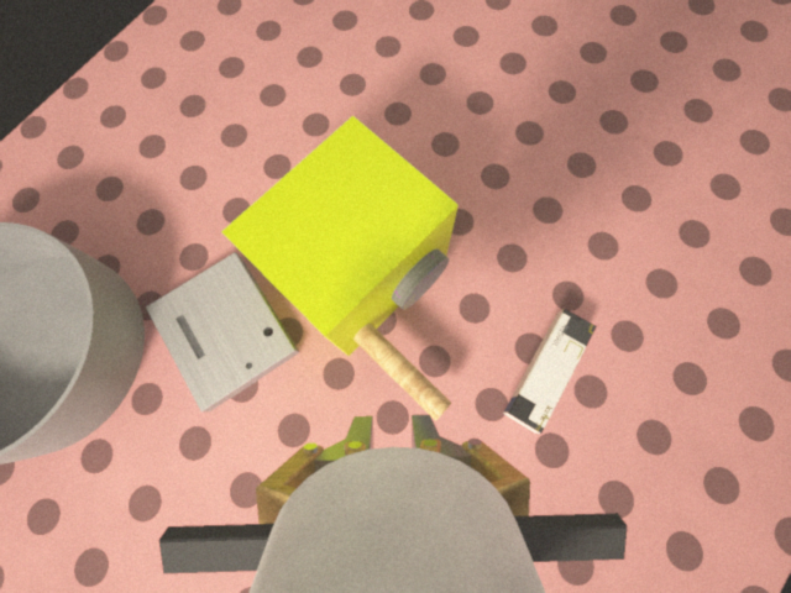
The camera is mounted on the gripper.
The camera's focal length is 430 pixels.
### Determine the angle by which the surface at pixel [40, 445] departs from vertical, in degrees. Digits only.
2

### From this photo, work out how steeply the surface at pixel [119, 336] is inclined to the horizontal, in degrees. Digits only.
88

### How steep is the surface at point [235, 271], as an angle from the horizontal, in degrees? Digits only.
1

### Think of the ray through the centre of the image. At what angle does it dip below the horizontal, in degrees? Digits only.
75

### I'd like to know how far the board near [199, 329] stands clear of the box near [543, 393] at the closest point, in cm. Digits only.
13.8

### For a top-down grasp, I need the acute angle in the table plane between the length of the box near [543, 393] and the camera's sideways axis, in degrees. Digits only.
58

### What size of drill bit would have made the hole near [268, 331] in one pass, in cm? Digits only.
0.7

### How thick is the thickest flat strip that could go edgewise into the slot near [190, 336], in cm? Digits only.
0.6

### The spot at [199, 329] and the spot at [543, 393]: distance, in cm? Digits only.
22.1

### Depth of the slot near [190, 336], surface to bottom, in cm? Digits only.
0.5

